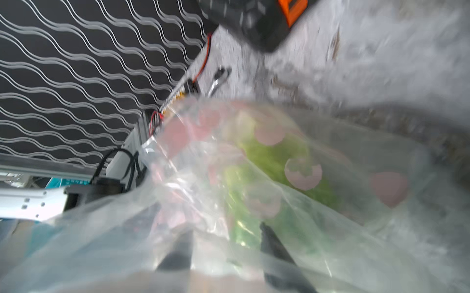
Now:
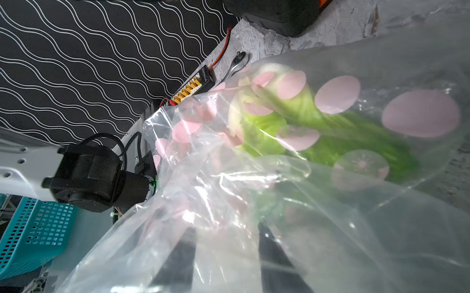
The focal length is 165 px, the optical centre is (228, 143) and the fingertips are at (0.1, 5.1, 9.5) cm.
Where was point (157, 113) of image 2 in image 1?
[150, 140]
